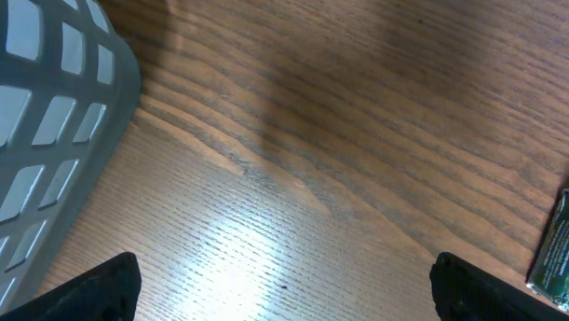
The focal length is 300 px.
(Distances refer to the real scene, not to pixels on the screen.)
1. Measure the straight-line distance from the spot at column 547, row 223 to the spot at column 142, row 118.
~10.3 in
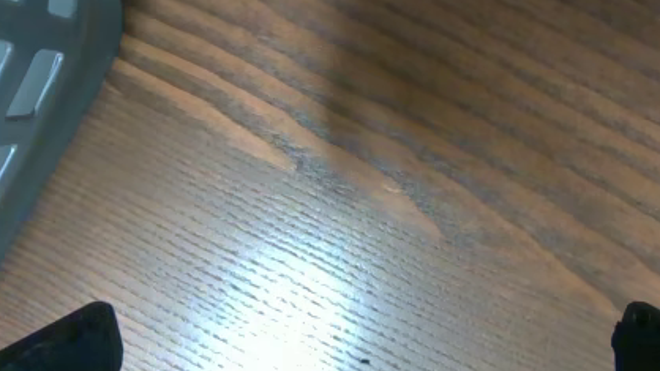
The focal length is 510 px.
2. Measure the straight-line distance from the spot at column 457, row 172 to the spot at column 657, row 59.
~3.2 in
